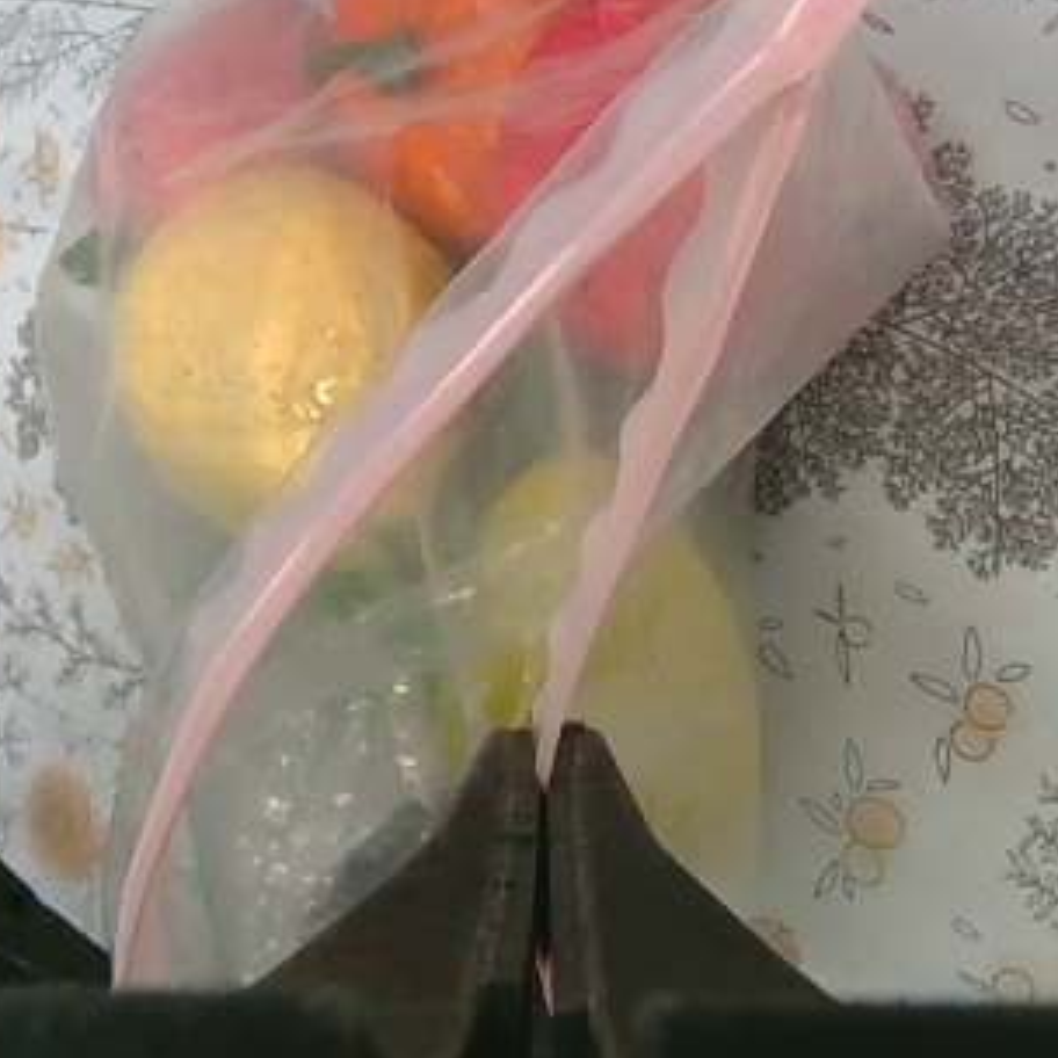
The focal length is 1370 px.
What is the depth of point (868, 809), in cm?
29.5
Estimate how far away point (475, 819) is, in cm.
11.3
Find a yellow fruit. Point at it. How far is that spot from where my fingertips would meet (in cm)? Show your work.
Where the fingertips would meet: pixel (548, 762), depth ~ 14.9 cm
Yellow fruit: pixel (276, 294), depth ~ 25.7 cm
Ahead = object depth - fingertip depth = 25.7 - 14.9 = 10.8 cm
Right of the fingertips ~ -5.2 cm
Down from the fingertips ~ -7.4 cm
Straight-line distance = sqrt(ahead**2 + right**2 + down**2) = sqrt(10.8**2 + (-5.2)**2 + (-7.4)**2) = 14.1 cm
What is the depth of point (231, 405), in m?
0.259
